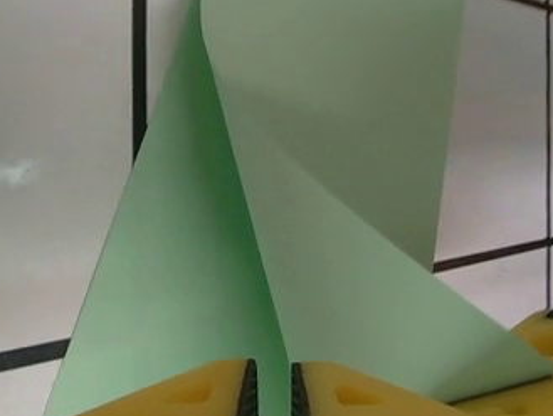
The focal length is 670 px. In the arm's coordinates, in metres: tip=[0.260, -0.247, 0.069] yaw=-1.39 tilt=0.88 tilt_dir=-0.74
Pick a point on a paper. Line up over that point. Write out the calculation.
Paper: pixel (303, 145)
Spot straight below the gripper: (69, 318)
Offset right in the image ≈ 0.069 m
Offset up in the image ≈ 0.037 m
Image right, in the arm's axes = (cos(yaw), sin(yaw)) = (cos(-1.39), sin(-1.39)) = (0.180, -0.984)
Image up, in the arm's axes = (-sin(yaw), cos(yaw)) = (0.984, 0.180)
Move = offset right · image right + offset up · image up = 0.069 · (0.180, -0.984) + 0.037 · (0.984, 0.180) = (0.049, -0.061) m
New position = tip + move = (0.260, -0.247) + (0.049, -0.061) = (0.309, -0.308) m
Distance to move = √(0.049² + (-0.061)²) = 0.078 m
Lined up before moving (within 0.02 m)? 0.078 ≥ 0.02, so no
